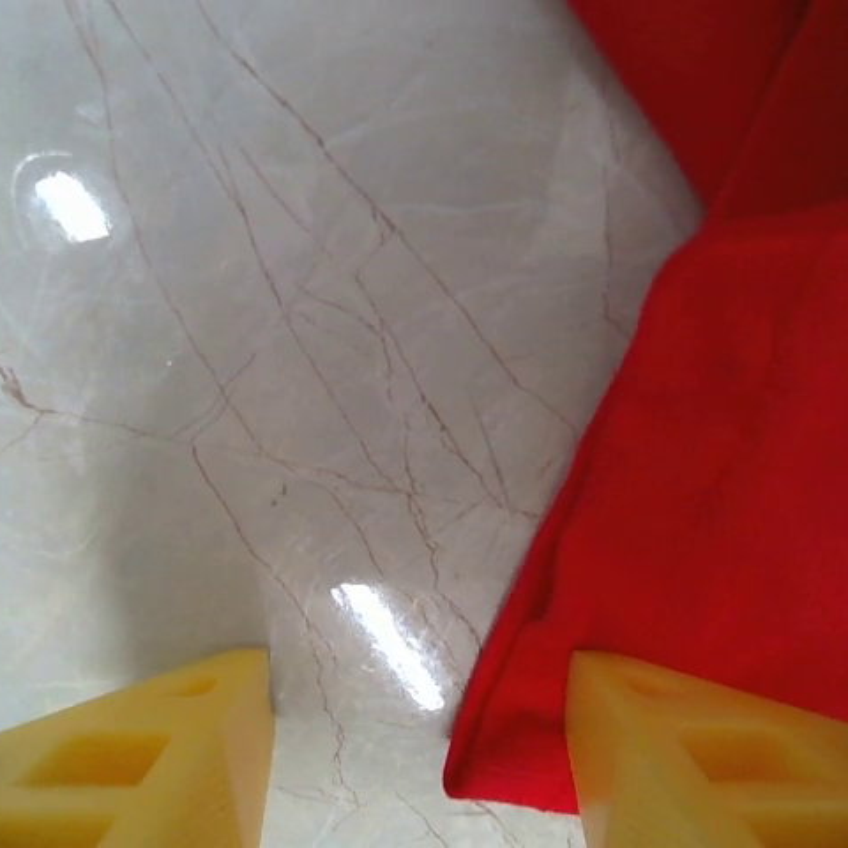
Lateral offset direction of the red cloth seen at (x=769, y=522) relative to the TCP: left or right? right
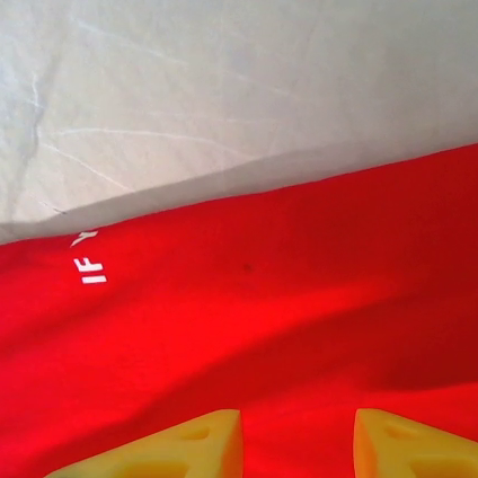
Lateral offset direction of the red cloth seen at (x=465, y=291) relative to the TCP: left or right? right
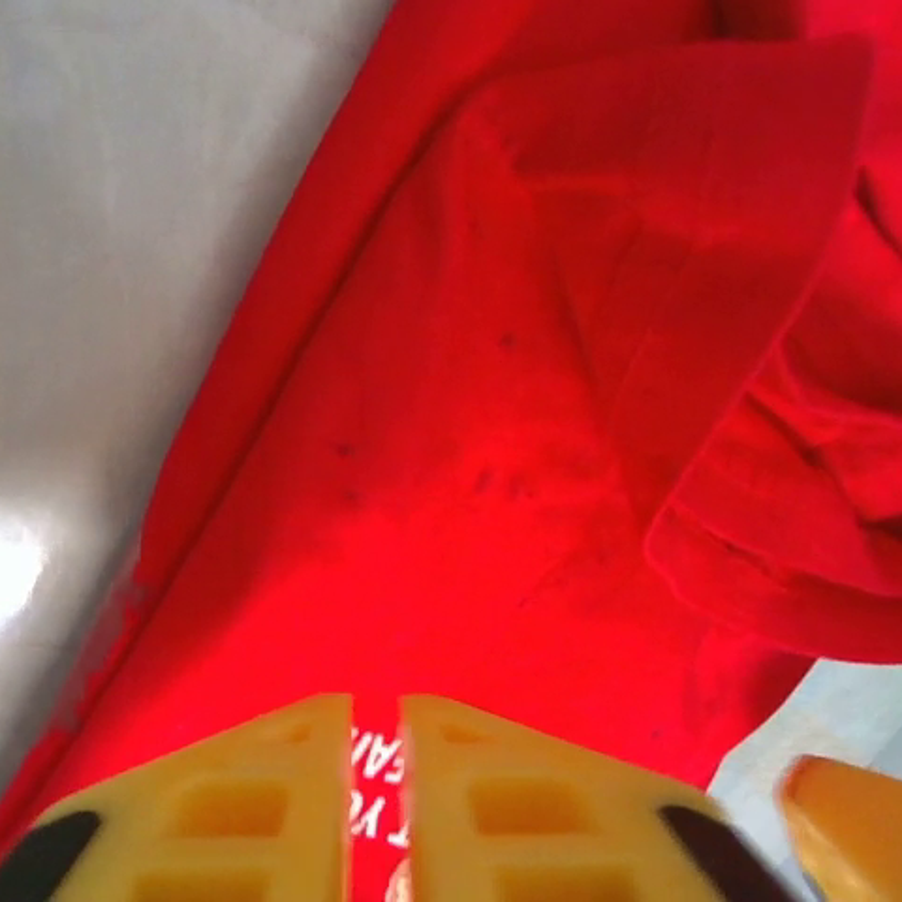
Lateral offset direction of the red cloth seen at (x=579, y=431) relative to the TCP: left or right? right
